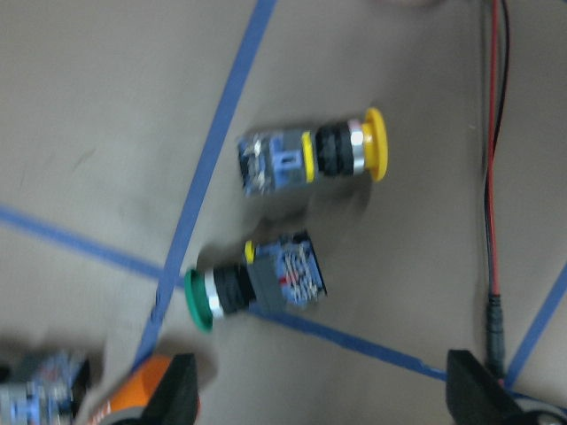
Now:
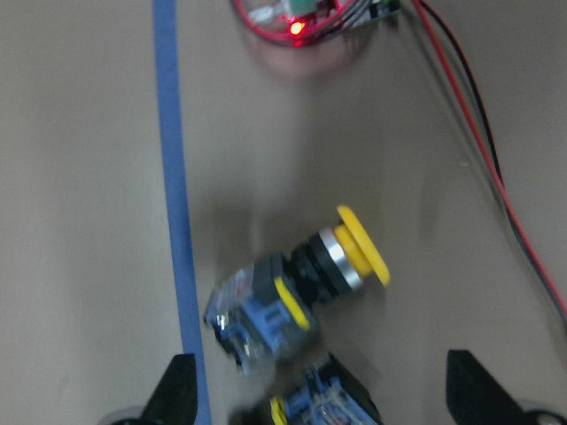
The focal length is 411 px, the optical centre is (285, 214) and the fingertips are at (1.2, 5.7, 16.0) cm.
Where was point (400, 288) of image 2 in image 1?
[381, 204]
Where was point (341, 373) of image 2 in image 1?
[311, 242]
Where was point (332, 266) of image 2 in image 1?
[349, 147]
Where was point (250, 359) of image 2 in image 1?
[255, 188]
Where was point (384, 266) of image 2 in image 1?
[386, 165]
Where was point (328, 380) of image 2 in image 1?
[299, 240]
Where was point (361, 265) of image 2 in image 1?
[370, 156]
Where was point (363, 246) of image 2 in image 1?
[380, 141]
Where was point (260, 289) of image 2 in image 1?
[288, 137]
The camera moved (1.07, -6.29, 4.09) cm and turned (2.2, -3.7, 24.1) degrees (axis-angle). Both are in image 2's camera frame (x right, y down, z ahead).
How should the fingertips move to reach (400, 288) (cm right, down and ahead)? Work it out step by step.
Same point in image 1: (381, 204)
Lens distortion: small
Without the rotation = (381, 204) rotated by (-2.2, 3.7, -24.1) degrees = (399, 175)
Disparity in y = 175 - 288 = -113 px
Pixels from centre = 175 - 214 = -39 px
Depth = (focal length × move down - pixels from centre × move ahead) / disparity = (411 × (-6.29) - (-39) × 4.09) / (-113) = (-2585.19 - (-159.51)) / (-113) = -2425.68 / (-113) = 21.5 cm
Right of the camera = (x - centre x) × depth / focal length = (400 - 285) × 21.5 / 411 = 6.0 cm
Down from the camera = (y - centre y) × depth / focal length = (288 - 214) × 21.5 / 411 = 3.9 cm
Offset = (right, down, depth) - fingertips = (6.0, 3.9, 21.5) - (1.2, 5.7, 16.0) = (4.8, -1.8, 5.5) cm
Would closing now pinch that exact spot? no
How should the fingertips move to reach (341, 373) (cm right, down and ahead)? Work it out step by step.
Same point in image 1: (311, 242)
Lens distortion: small
Without the rotation = (311, 242) rotated by (-2.2, 3.7, -24.1) degrees = (350, 239)
Disparity in y = 239 - 373 = -134 px
Pixels from centre = 239 - 214 = 25 px
Depth = (focal length × move down - pixels from centre × move ahead) / disparity = (411 × (-6.29) - 25 × 4.09) / (-134) = (-2585.19 - 102.25) / (-134) = -2687.44 / (-134) = 20.1 cm
Right of the camera = (x - centre x) × depth / focal length = (341 - 285) × 20.1 / 411 = 2.7 cm
Down from the camera = (y - centre y) × depth / focal length = (373 - 214) × 20.1 / 411 = 7.8 cm
Offset = (right, down, depth) - fingertips = (2.7, 7.8, 20.1) - (1.2, 5.7, 16.0) = (1.5, 2.1, 4.1) cm
Would closing now pinch that exact spot? no
